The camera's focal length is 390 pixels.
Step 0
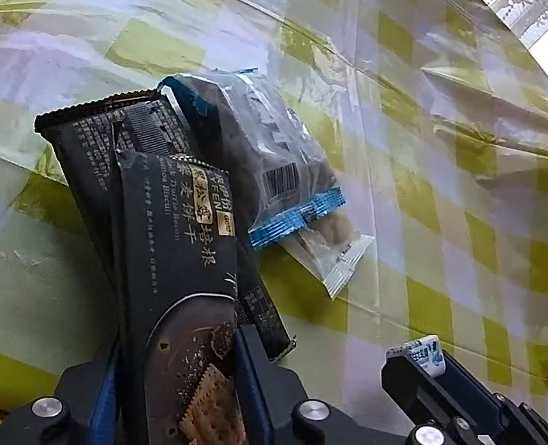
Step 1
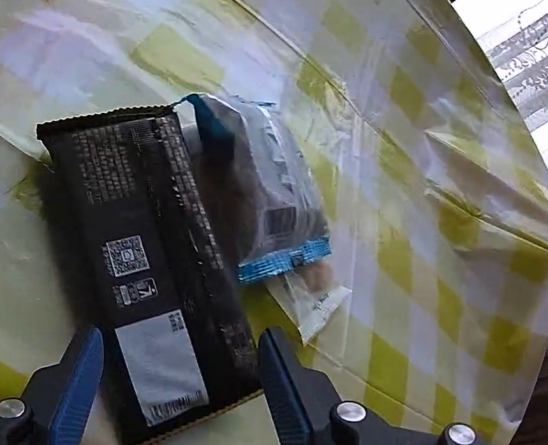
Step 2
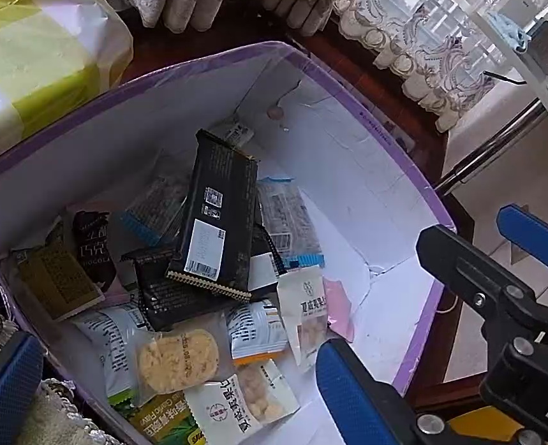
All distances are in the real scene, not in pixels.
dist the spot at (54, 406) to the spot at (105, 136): 0.192 meters
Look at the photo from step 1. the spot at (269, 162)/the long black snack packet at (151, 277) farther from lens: the spot at (269, 162)
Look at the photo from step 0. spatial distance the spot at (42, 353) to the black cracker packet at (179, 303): 0.062 meters
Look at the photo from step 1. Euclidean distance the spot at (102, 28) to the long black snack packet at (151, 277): 0.154 meters
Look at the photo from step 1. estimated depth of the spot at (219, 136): 0.168 meters
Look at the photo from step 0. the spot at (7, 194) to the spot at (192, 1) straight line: 0.226 meters
